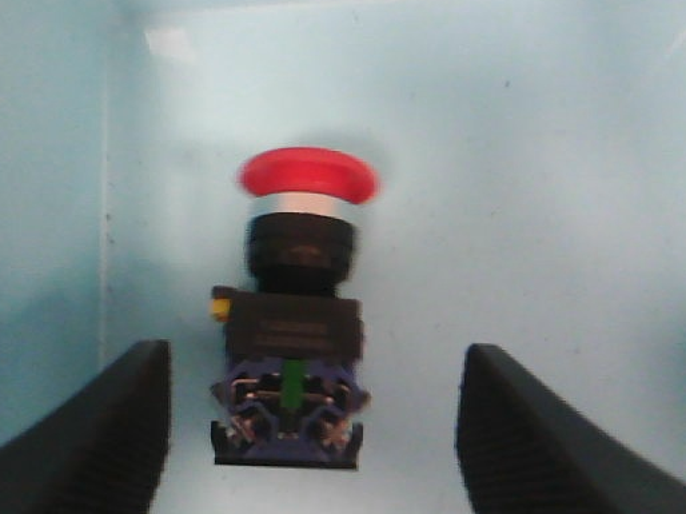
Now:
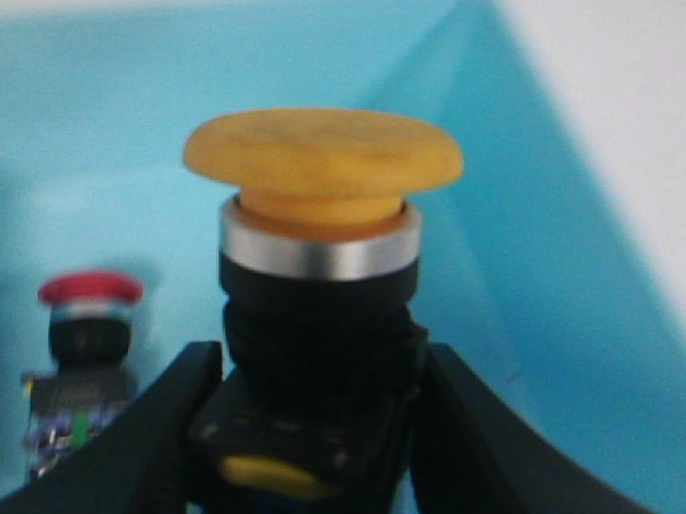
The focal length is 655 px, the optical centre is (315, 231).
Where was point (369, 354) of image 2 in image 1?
moved
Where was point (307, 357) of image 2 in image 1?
moved
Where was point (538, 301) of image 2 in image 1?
out of view
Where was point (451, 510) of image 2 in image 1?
on the gripper
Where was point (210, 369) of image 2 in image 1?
on the gripper
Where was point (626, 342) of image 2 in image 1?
out of view
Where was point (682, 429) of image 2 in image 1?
out of view
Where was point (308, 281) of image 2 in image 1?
moved
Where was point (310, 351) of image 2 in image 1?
moved
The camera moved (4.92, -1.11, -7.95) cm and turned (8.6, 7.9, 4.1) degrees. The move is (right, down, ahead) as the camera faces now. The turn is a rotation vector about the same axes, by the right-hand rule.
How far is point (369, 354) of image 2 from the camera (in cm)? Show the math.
Same point in image 1: it moved, so can't triangulate
Depth ≈ 9.4 cm
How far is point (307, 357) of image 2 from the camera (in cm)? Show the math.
Same point in image 1: it moved, so can't triangulate
Depth ≈ 9.1 cm
